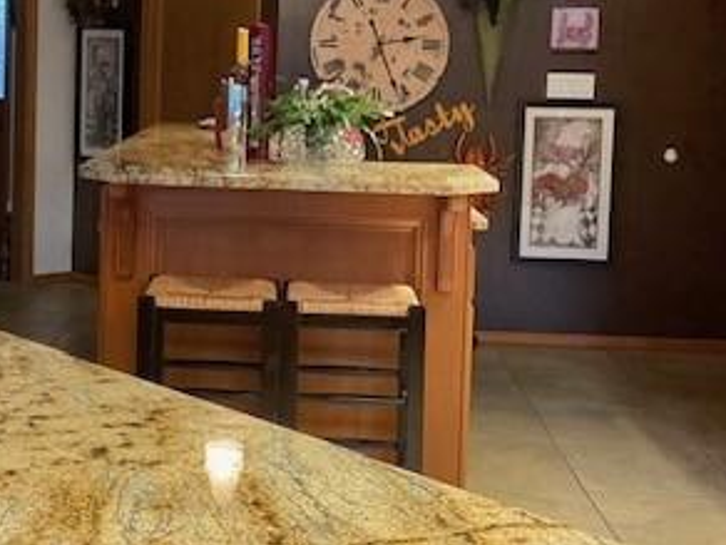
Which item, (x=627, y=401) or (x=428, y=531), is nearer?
(x=428, y=531)

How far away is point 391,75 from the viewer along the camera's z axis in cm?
553

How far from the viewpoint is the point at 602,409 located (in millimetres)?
4864

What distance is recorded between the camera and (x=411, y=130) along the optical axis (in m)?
5.59

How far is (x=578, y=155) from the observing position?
18.7ft

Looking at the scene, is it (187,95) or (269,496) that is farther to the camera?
(187,95)

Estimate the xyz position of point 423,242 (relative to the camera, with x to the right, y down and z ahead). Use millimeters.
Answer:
(167, -87, 3466)

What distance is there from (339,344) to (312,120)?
2.17 ft

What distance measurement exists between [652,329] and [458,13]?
1728 mm

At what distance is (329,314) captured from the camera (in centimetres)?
319

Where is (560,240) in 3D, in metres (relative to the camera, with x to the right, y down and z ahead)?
(0.90, -0.16, 5.78)

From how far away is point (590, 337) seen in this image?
5881 mm

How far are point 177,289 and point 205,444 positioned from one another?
220 cm

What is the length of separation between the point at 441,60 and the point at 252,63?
80.7 inches

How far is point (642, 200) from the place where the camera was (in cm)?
578

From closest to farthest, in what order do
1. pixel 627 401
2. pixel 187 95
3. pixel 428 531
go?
pixel 428 531
pixel 627 401
pixel 187 95

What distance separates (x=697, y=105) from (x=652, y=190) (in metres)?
0.43

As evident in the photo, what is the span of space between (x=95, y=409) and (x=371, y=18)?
4482mm

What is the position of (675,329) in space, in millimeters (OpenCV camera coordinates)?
(1428, 251, 5903)

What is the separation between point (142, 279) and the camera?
348 centimetres

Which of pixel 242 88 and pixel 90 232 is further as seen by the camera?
pixel 90 232

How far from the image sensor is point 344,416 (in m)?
3.59

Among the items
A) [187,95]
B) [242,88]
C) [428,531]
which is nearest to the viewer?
[428,531]
